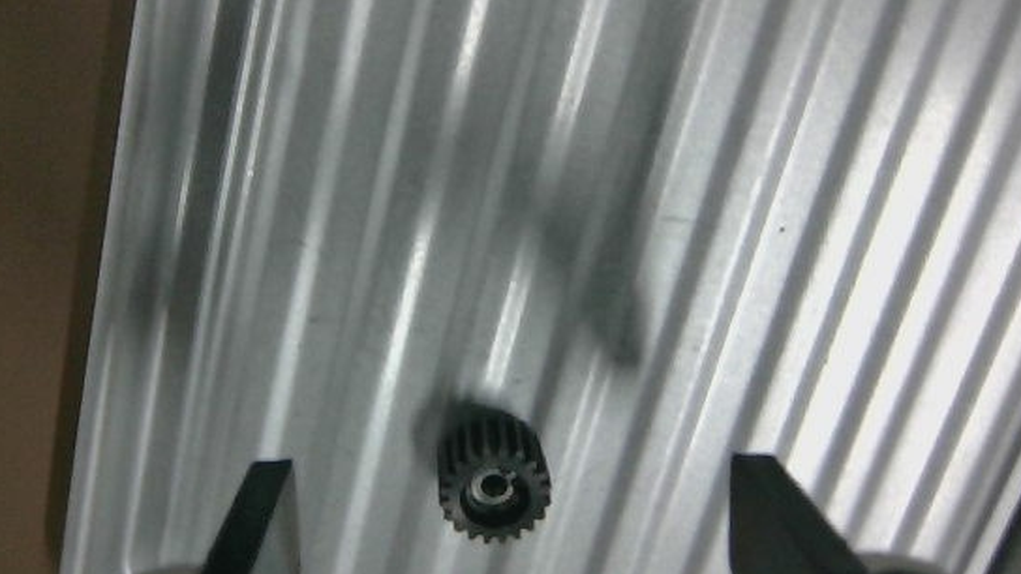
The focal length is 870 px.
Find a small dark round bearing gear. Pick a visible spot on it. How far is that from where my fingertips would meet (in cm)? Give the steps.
Where the fingertips would meet: at (509, 490), depth ≈ 16.0 cm
Small dark round bearing gear: at (492, 475), depth ≈ 17.0 cm
Ahead = object depth - fingertip depth = 17.0 - 16.0 = 1.0 cm
Right of the fingertips ≈ -0.2 cm
Down from the fingertips ≈ 0.1 cm
Total distance = sqrt(ahead^2 + right^2 + down^2) = sqrt(1.0^2 + (-0.2)^2 + 0.1^2) = 1.0 cm
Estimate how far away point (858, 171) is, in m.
0.161
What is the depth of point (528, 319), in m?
0.169
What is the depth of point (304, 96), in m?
0.157
